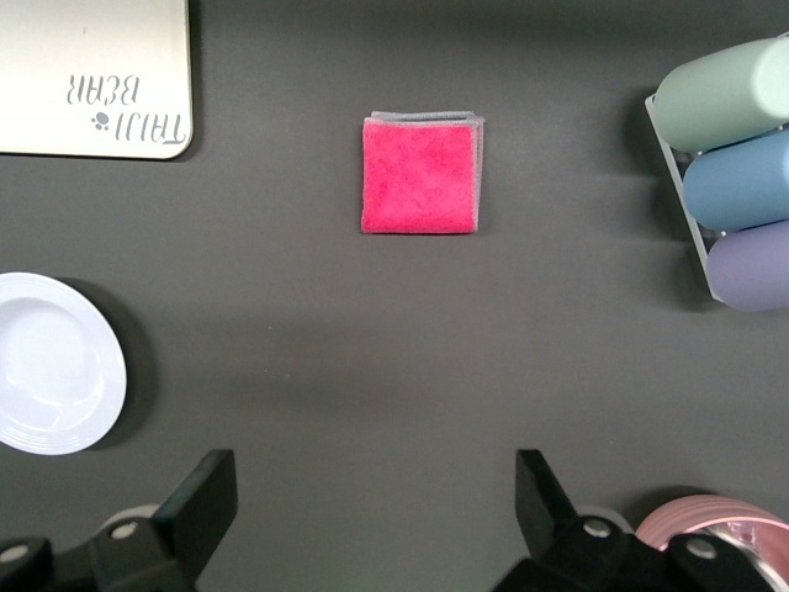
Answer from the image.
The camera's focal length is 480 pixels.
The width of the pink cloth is 117 mm.
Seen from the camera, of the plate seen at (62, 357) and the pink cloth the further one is the plate.
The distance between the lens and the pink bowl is 498 mm.
